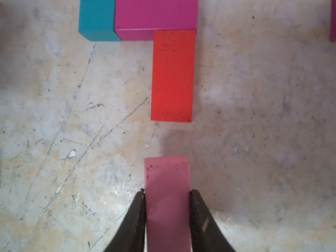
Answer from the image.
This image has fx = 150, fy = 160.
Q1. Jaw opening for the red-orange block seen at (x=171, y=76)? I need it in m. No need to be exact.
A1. That'd be about 0.03 m.

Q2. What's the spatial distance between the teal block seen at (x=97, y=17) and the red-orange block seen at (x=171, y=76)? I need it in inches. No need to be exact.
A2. About 3 in.

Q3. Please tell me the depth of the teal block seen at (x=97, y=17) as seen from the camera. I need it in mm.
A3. The teal block seen at (x=97, y=17) sits about 109 mm away.

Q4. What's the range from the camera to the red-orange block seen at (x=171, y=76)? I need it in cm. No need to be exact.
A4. Its depth is about 10 cm.

